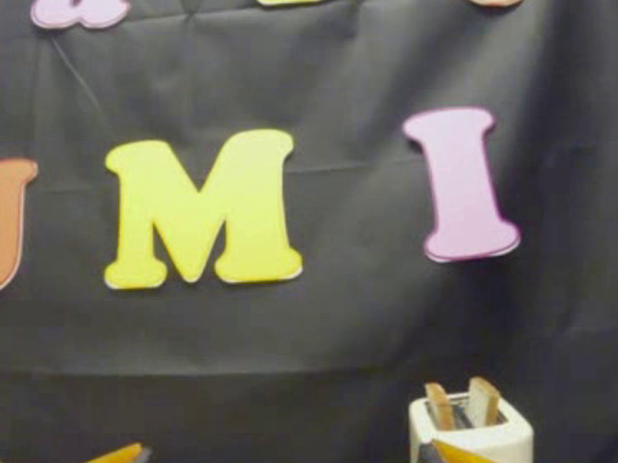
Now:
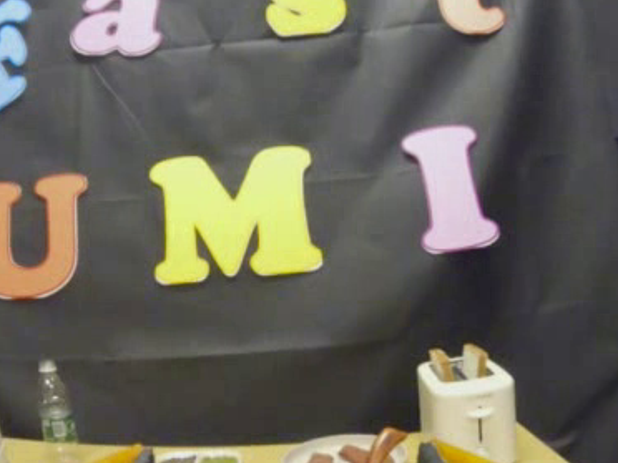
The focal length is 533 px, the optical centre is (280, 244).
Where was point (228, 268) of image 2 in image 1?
[189, 272]
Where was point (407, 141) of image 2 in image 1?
[410, 125]
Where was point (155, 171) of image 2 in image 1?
[112, 157]
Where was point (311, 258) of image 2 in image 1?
[288, 262]
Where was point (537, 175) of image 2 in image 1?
[565, 170]
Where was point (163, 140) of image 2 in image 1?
[124, 122]
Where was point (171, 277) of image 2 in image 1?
[124, 281]
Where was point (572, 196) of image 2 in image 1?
[606, 196]
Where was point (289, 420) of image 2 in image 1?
[253, 458]
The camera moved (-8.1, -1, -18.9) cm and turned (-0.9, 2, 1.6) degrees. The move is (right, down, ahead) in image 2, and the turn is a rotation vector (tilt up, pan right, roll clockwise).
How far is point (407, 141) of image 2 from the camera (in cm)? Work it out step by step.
Match in image 1: (410, 125)
Lens distortion: too large to triangulate
Depth ≈ 108.5 cm
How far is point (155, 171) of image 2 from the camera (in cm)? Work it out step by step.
Match in image 1: (112, 157)
Lens distortion: too large to triangulate
Depth ≈ 110.8 cm
